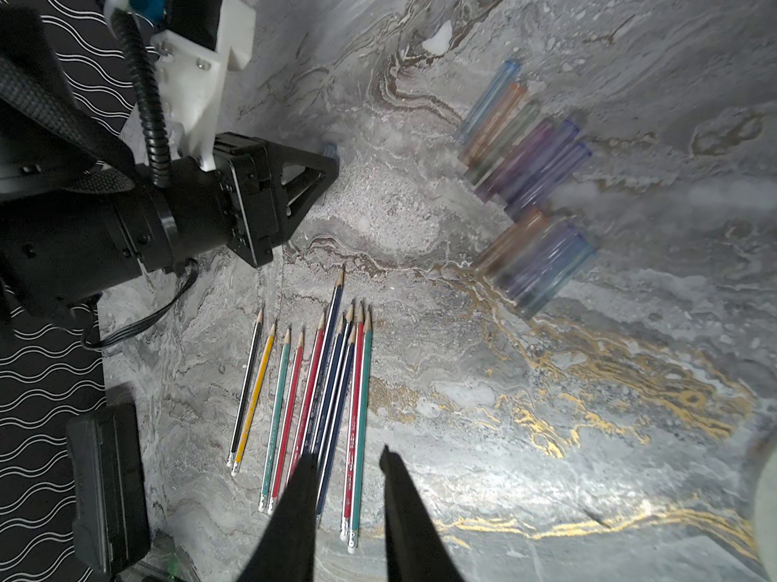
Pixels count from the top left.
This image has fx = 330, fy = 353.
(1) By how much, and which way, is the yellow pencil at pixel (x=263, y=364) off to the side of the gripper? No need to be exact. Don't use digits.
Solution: ninety-five millimetres to the left
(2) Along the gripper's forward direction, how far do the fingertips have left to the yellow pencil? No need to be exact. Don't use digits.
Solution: two hundred three millimetres
